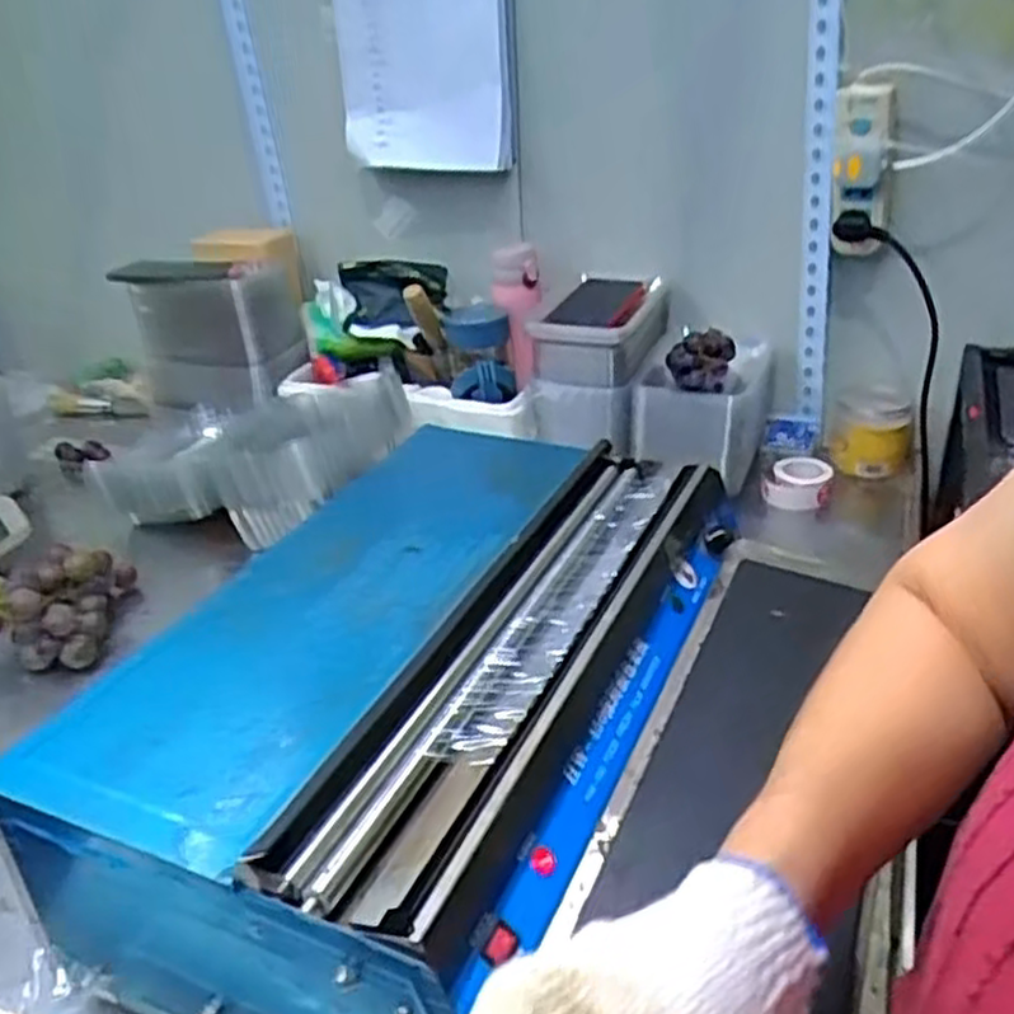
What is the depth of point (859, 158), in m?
0.948
